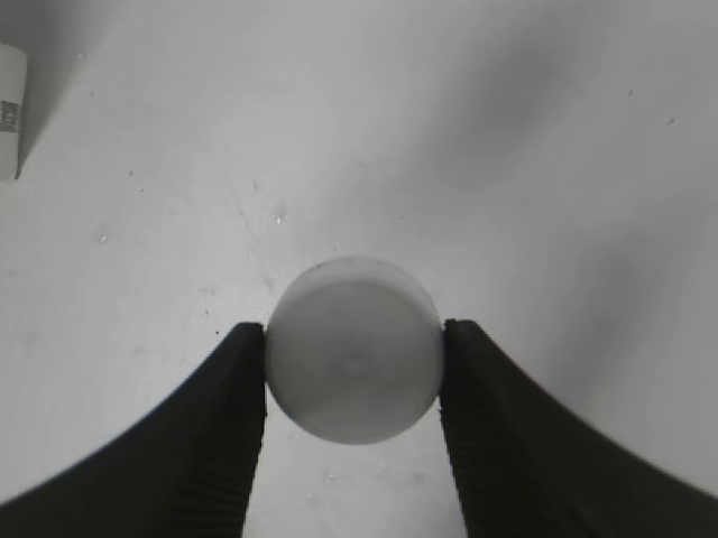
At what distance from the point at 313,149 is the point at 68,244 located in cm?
10.7

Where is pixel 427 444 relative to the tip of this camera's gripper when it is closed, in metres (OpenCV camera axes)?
(0.028, 0.055, 0.106)

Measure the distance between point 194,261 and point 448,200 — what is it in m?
0.105

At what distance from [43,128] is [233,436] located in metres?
0.183

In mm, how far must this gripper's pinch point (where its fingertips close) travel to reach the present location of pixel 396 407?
13

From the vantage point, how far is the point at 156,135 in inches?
8.59

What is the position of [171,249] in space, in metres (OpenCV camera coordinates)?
(-0.077, 0.000, 0.223)

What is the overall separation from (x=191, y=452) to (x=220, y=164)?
16.1cm

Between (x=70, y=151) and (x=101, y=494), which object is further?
(x=70, y=151)

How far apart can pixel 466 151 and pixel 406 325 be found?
0.377 ft

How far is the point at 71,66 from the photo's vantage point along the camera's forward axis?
21.7 cm

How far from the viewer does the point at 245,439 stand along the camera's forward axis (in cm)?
10.0

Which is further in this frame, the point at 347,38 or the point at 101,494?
the point at 347,38

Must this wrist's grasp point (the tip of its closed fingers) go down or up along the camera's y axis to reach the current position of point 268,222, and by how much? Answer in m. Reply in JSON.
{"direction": "up", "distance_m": 0.036}

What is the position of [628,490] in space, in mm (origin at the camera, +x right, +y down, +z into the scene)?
(30, 28, 63)

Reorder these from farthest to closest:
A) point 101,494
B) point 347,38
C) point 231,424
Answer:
point 347,38
point 231,424
point 101,494

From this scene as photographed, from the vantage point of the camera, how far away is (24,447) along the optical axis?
238 millimetres

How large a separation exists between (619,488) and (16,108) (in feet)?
0.795

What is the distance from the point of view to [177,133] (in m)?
0.218

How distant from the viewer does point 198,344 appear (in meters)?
0.228

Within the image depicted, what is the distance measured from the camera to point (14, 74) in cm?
21.8

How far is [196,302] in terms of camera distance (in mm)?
225

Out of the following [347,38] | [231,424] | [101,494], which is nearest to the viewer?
[101,494]

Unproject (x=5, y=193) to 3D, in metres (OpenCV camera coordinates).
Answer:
(-0.144, -0.022, 0.224)

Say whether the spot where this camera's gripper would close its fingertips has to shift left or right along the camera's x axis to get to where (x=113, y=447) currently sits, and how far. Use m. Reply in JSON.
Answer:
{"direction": "left", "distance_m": 0.032}

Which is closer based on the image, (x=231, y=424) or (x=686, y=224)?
(x=231, y=424)

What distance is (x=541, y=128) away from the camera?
8.27 inches
